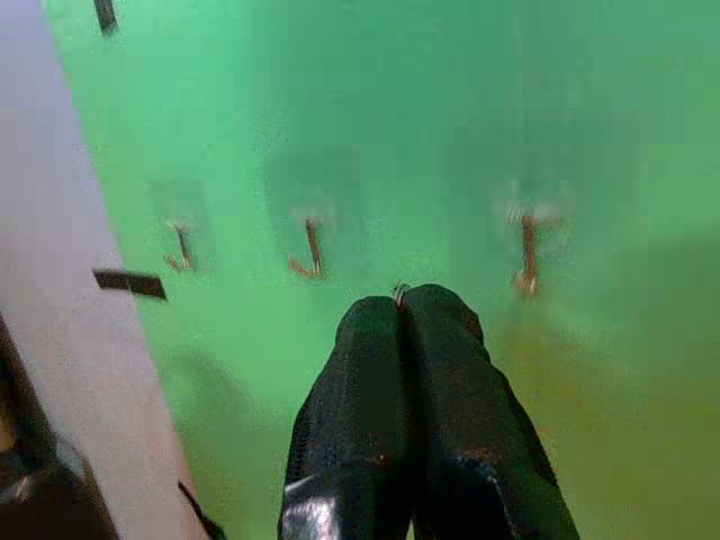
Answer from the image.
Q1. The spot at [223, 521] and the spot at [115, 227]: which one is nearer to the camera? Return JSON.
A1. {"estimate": "spot at [115, 227]"}

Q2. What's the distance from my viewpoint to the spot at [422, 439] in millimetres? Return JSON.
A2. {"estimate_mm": 62}

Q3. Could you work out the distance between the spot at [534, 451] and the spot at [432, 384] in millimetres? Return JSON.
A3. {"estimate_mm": 16}

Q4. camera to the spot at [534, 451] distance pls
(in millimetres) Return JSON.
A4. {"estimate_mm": 61}

